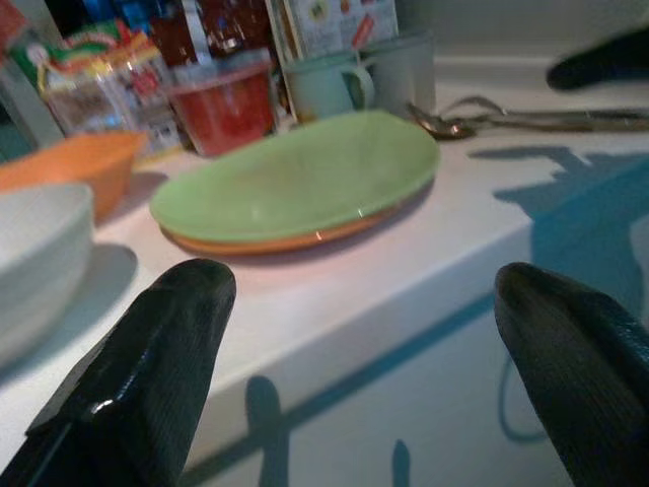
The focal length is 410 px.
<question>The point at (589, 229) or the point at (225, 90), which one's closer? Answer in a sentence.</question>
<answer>Looking at the point at (225, 90) and the point at (589, 229), what sits nearer the lens is the point at (589, 229).</answer>
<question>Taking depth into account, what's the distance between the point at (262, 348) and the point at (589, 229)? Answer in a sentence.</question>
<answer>The straight-line distance between the point at (262, 348) and the point at (589, 229) is 21.7cm.</answer>
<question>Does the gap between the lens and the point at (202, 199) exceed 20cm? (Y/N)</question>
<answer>Y</answer>
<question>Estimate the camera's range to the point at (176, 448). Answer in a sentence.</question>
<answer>Measured from the camera, the point at (176, 448) is 7.1cm away.</answer>
